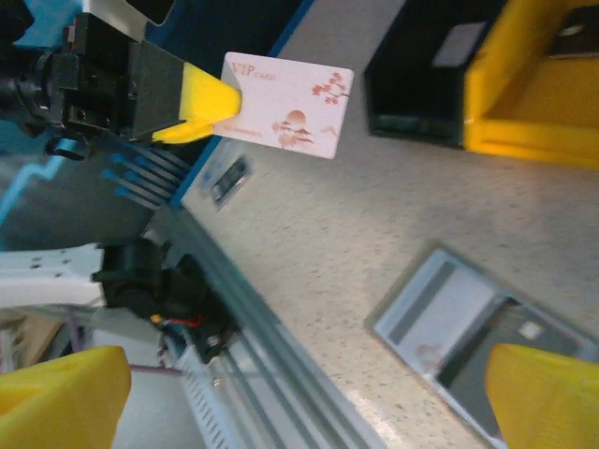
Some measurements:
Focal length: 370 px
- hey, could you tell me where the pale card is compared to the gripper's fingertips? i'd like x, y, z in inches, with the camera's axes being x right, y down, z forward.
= (-0.2, -4.4, 5.3)
